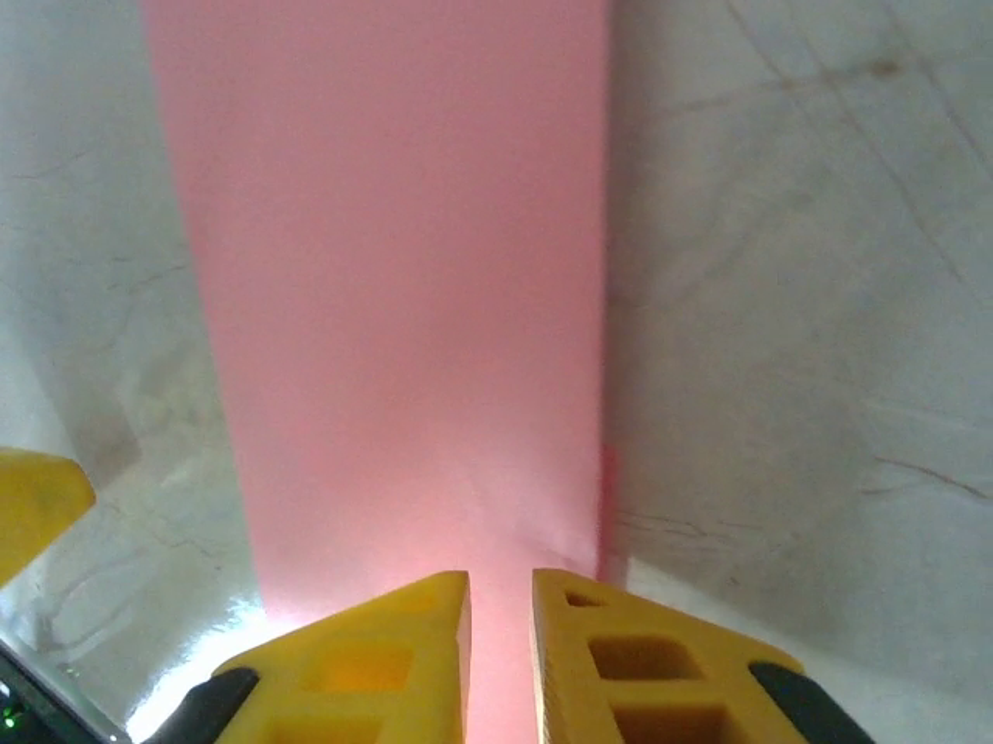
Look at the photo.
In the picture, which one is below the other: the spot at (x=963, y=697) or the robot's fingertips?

the spot at (x=963, y=697)

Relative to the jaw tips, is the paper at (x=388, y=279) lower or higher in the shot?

higher

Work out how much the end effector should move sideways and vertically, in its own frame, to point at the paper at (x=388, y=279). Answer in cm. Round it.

left: 2, up: 4

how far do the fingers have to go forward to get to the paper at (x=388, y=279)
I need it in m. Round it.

0.04

